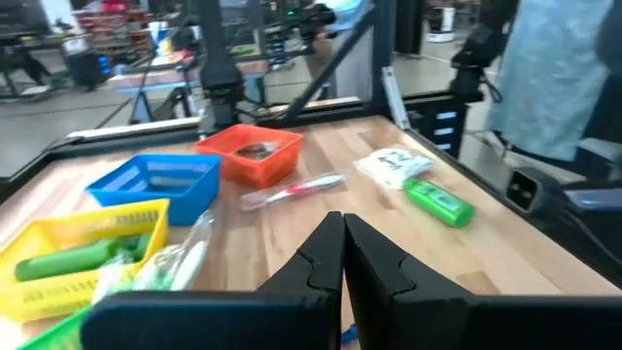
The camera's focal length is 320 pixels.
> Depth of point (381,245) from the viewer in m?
Estimated at 0.078 m.
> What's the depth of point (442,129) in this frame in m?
About 0.772 m from the camera.
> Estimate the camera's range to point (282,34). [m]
Roughly 1.822 m.
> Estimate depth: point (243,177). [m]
Maybe 0.479 m.
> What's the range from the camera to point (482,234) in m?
Looks like 0.355 m.
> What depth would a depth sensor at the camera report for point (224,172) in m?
I'd estimate 0.495 m.
